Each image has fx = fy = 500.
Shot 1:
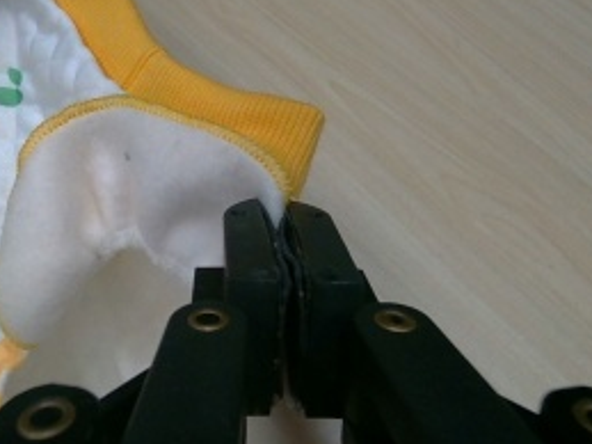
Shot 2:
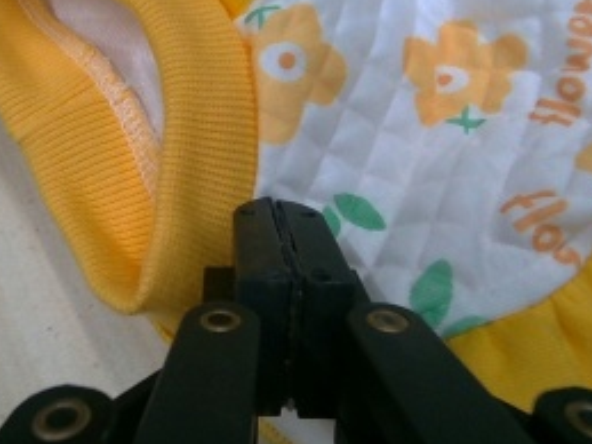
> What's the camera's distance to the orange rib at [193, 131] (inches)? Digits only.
3.6
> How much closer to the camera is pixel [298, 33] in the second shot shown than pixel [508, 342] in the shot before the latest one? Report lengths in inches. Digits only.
4.6
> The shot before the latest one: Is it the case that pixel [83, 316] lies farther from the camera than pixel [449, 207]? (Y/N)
N
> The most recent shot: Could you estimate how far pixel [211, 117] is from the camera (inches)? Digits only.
3.7
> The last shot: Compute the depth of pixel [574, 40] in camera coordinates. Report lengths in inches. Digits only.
4.4
